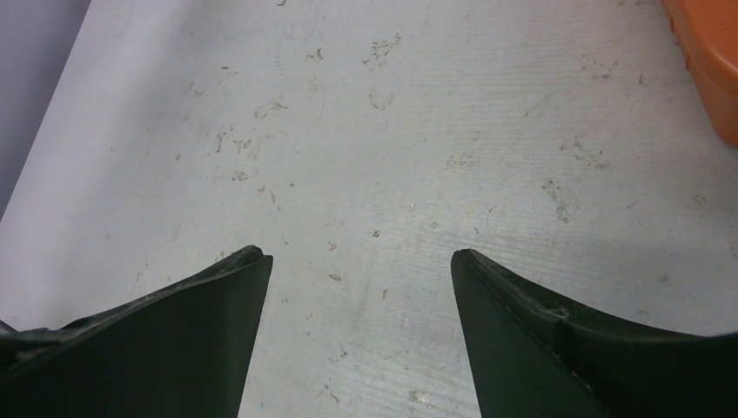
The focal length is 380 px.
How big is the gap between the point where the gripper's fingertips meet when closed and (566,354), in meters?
0.09

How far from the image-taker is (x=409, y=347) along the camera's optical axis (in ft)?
0.80

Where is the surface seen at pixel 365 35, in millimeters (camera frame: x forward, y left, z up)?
(333, 1, 153)

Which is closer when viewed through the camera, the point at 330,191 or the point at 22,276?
the point at 330,191

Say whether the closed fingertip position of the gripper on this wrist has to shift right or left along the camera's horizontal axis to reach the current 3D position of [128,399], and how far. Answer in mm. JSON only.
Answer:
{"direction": "left", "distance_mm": 38}

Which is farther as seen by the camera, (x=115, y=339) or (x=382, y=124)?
(x=382, y=124)

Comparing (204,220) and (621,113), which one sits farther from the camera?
(204,220)

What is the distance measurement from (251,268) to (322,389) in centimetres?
17.0

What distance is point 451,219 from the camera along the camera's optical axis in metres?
0.25

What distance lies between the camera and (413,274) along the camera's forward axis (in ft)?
0.84

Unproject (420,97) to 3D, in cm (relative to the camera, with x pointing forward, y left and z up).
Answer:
(29.0, -4.2, 8.5)

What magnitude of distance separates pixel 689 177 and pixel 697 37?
0.351ft

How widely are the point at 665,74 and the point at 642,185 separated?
6.9 cm

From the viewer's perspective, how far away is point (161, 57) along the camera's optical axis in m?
0.48

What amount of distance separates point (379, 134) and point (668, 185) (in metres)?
0.19

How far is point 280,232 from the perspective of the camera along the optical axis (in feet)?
1.04

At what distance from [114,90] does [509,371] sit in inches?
23.66

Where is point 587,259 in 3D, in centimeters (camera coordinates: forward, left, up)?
(21.2, -12.5, -2.9)

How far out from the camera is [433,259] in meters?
0.25

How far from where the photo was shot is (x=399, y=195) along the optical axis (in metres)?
0.28

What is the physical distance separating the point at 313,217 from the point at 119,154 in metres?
0.32

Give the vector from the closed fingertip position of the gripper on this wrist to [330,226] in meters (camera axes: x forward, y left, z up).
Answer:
(0.147, 0.025, 0.004)

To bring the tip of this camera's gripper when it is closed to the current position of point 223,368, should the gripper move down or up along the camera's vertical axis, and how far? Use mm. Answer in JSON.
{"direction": "down", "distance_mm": 27}

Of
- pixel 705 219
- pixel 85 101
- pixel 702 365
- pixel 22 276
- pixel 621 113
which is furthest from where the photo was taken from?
pixel 85 101

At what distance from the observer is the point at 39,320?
0.45m

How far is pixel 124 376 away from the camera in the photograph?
0.204 ft

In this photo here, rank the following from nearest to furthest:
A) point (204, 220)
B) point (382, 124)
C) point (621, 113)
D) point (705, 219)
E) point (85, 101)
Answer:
point (705, 219) → point (621, 113) → point (382, 124) → point (204, 220) → point (85, 101)
